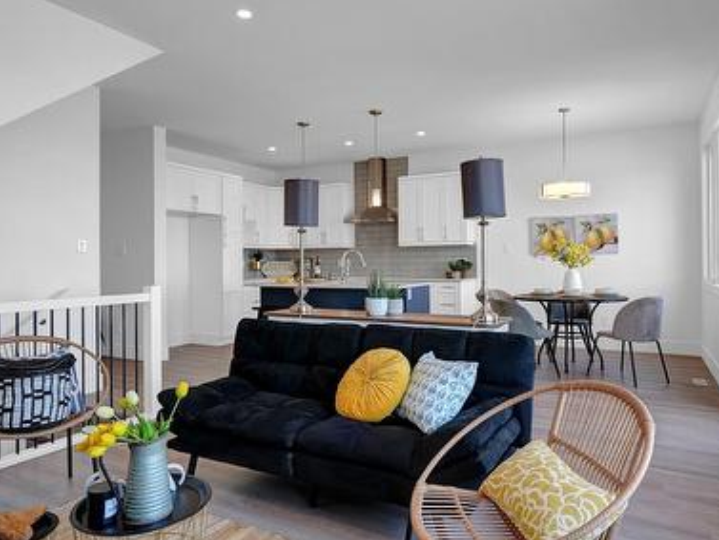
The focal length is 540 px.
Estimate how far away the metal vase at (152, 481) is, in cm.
163.5
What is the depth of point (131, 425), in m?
1.664
